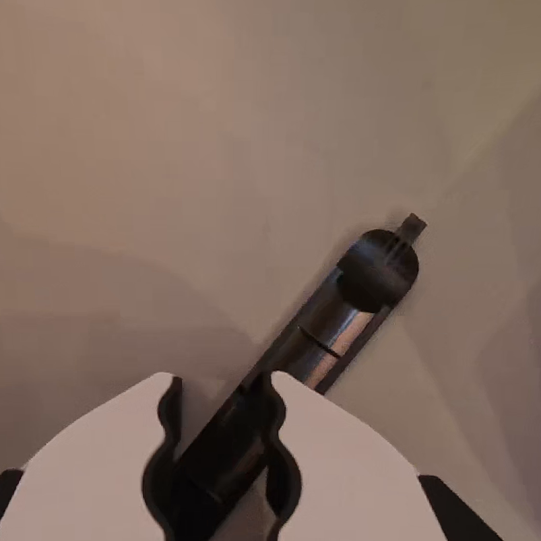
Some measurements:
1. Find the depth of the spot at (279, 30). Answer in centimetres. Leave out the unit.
17.2
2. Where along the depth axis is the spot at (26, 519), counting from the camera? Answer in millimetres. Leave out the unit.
73
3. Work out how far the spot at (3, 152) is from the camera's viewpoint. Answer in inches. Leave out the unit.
6.0
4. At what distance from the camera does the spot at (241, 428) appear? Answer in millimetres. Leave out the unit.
138
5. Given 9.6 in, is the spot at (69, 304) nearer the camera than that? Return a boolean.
true
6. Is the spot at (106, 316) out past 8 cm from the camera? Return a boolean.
true
